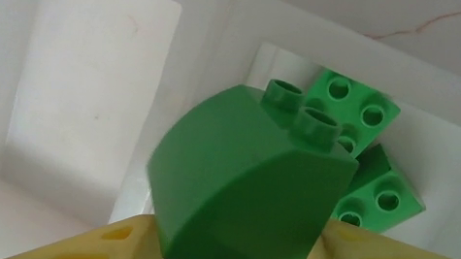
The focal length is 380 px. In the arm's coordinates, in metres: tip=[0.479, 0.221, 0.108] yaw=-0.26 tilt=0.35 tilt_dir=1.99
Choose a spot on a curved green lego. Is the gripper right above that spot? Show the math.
Curved green lego: pixel (245, 179)
Where the gripper would land: (233, 233)
Error right in the picture ≈ 0.006 m
Error up in the picture ≈ 0.021 m
Picture right, in the arm's axes = (cos(yaw), sin(yaw)) = (cos(-0.26), sin(-0.26)) = (0.966, -0.257)
Picture up, in the arm's axes = (-sin(yaw), cos(yaw)) = (0.257, 0.966)
Move = error right × picture right + error up × picture up = 0.006 × (0.966, -0.257) + 0.021 × (0.257, 0.966) = (0.011, 0.019) m
Target = tip + move = (0.479, 0.221) + (0.011, 0.019) = (0.490, 0.240) m
Distance to move = √(0.011² + 0.019²) = 0.022 m
Lined up (within 0.02 m)? 0.022 ≥ 0.02, so no
